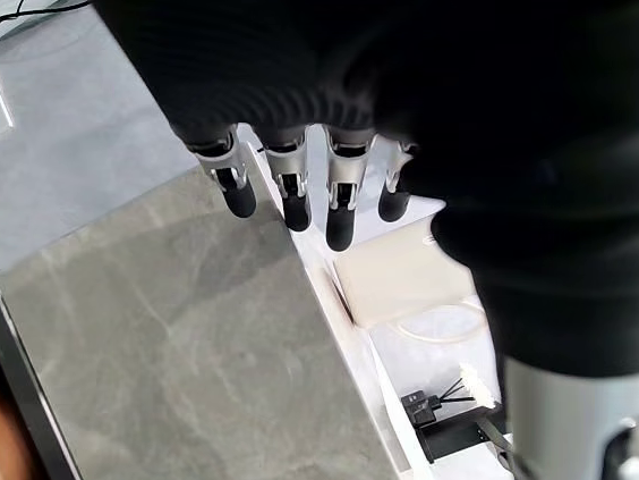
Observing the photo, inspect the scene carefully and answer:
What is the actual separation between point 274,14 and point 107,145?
0.73 meters

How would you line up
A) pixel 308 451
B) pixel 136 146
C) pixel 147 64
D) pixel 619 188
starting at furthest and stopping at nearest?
pixel 136 146 > pixel 308 451 > pixel 147 64 > pixel 619 188

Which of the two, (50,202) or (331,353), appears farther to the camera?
(50,202)

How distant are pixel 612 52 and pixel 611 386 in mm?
59

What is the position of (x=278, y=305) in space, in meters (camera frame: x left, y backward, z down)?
(0.023, -0.191, 0.037)

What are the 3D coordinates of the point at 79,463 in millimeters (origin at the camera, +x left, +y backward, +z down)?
(140, -195, 130)

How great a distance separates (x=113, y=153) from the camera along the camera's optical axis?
668 millimetres

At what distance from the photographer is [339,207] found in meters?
0.19

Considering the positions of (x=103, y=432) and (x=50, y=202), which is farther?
(x=50, y=202)

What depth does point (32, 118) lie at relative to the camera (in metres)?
0.68

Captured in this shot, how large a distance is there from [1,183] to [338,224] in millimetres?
788

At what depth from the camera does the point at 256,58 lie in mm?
66

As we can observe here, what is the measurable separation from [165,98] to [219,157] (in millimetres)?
59

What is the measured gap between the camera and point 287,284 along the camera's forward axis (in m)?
0.19

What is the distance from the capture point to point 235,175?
0.15 m

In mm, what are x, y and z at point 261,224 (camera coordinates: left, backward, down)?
(32, -194, -8)

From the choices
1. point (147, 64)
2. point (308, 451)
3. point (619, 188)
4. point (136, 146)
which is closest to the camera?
point (619, 188)

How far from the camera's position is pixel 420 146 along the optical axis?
0.06 meters

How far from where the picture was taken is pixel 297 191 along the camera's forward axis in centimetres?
17.9

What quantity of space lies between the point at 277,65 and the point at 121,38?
0.03m

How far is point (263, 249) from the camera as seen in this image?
0.19 metres

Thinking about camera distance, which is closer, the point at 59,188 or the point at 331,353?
the point at 331,353
